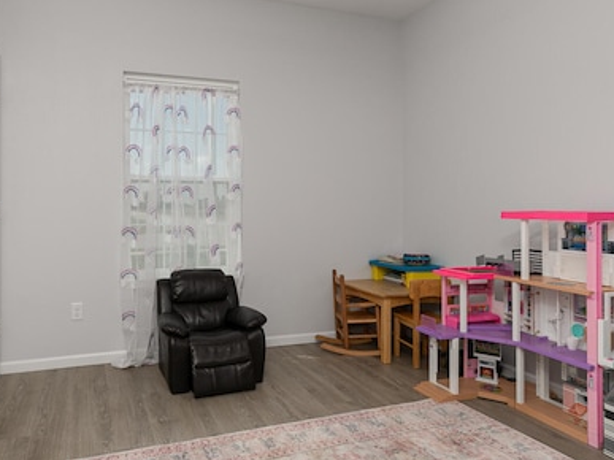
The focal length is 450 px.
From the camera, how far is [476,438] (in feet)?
8.53

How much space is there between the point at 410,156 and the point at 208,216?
2.03 meters

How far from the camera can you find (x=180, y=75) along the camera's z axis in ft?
11.4

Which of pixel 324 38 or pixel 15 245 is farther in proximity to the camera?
pixel 324 38

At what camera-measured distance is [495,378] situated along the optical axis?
328 centimetres

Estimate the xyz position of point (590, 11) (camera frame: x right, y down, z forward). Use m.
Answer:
(1.66, -1.32, 2.97)

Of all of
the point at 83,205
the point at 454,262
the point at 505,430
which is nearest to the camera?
the point at 505,430

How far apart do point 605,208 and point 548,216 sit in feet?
1.44

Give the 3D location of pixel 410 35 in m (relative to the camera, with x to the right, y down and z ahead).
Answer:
(0.93, -1.83, 4.38)

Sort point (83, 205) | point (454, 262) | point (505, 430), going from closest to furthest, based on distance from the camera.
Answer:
point (505, 430)
point (83, 205)
point (454, 262)

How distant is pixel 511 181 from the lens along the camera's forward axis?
350 centimetres

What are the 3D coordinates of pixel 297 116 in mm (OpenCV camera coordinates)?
(-108, -1014, 4016)

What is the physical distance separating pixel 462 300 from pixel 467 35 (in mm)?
2108

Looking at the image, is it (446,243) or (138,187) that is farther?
(446,243)

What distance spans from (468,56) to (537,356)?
2265mm

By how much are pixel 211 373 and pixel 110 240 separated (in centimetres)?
131

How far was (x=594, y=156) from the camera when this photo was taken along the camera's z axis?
301 centimetres

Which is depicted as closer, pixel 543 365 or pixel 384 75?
pixel 543 365

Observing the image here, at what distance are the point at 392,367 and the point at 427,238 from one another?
121cm

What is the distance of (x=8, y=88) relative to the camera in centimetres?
291

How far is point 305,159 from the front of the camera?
161 inches

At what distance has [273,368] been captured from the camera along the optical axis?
3.46 metres

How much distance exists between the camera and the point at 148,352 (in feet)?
11.1
